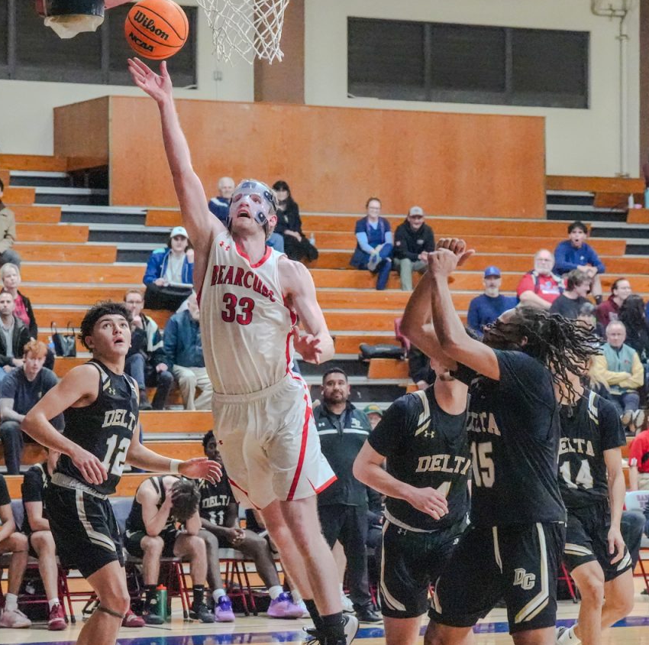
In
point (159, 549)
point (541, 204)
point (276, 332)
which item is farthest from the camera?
point (541, 204)

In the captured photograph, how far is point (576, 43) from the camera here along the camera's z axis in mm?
24424

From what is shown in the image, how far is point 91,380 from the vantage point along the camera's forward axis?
665 centimetres

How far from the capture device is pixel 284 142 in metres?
20.6

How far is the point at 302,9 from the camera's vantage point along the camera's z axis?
2258 cm

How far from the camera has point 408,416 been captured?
258 inches

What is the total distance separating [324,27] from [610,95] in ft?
16.6

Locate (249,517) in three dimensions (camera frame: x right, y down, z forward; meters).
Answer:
(-0.63, 1.63, 12.32)

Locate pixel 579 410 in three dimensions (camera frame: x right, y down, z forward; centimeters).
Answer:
(133, 46, 774)

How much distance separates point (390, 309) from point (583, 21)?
8.75 meters

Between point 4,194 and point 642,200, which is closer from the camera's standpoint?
point 4,194

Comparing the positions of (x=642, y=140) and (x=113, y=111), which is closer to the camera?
(x=113, y=111)

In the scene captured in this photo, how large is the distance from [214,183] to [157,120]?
1.20m

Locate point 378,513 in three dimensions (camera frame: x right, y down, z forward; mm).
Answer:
(452, 1601, 12390)

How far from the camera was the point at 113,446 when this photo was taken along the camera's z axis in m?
6.71

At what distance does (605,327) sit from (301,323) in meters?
11.0

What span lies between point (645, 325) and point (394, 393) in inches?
120

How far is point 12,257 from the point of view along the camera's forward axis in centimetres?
1623

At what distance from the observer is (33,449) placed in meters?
13.3

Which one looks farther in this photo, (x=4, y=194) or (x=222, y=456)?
(x=4, y=194)

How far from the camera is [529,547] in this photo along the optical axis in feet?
17.8

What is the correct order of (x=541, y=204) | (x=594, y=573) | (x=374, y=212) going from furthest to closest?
(x=541, y=204) > (x=374, y=212) > (x=594, y=573)

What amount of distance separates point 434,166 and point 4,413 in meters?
10.1
